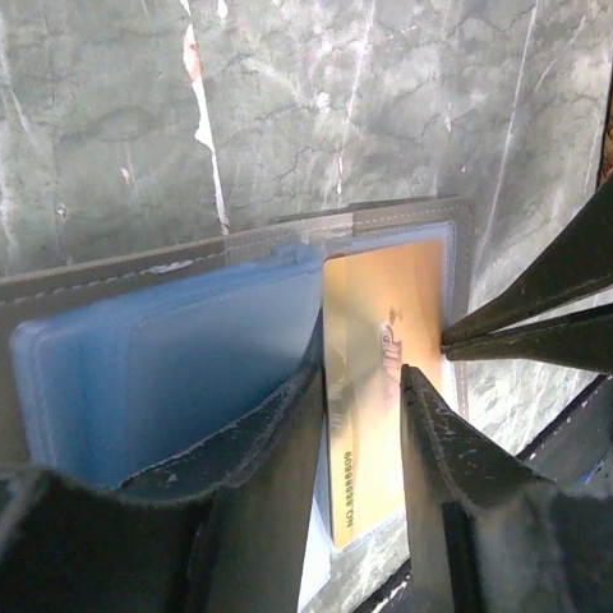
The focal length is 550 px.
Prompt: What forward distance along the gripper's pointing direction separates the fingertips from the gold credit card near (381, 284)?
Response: 0.8 inches

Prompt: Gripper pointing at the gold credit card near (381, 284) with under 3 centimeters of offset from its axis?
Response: yes

